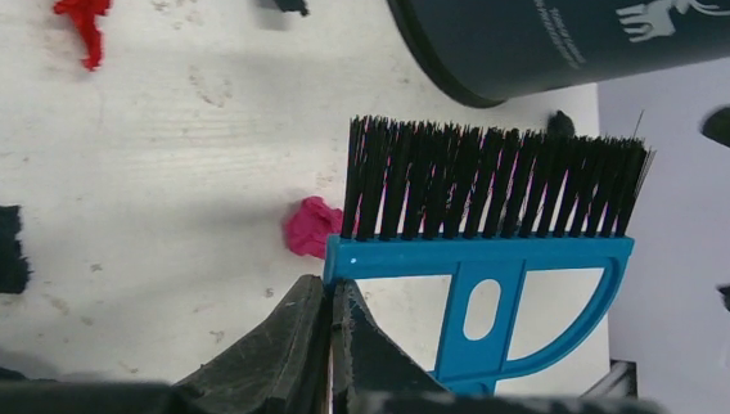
measured depth of the spot at (675, 183)	64.1 centimetres.
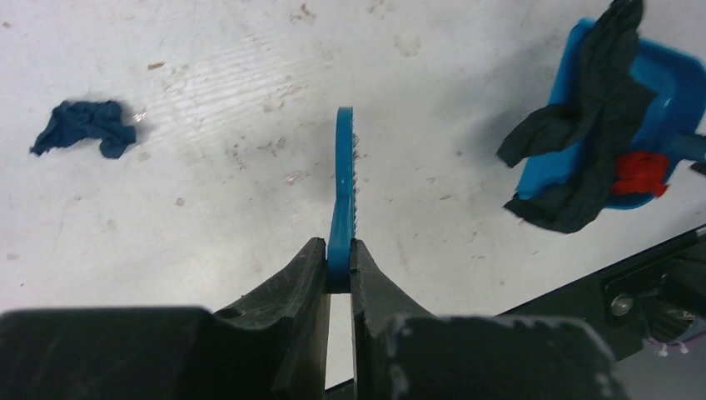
measured depth of the spot at (119, 85)	27.8 centimetres.
